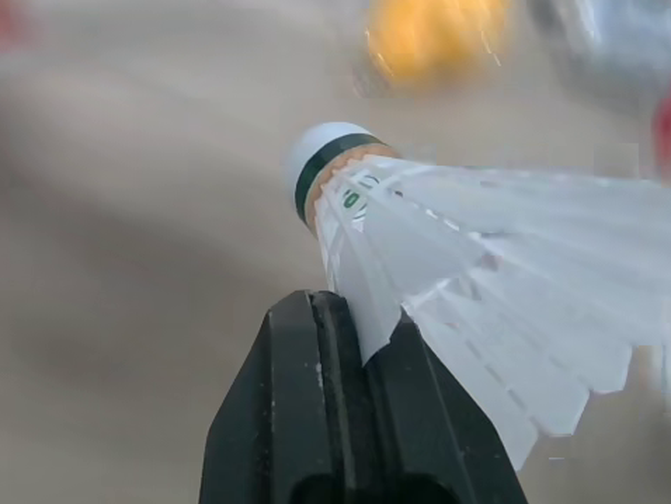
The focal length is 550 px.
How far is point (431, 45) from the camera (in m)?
0.29
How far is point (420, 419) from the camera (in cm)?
6.2
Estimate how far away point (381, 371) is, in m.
0.07
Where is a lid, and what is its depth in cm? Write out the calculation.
Pixel: (324, 142)
Opposite edges: (291, 189), (357, 125)
Size in the image = sqrt((357 - 291)**2 + (189 - 125)**2) = 92 px
Physical size ~ 2.1 cm
Distance from the camera = focal length * physical size / size in the image = 550 * 2.1 / 92 = 12.6 cm
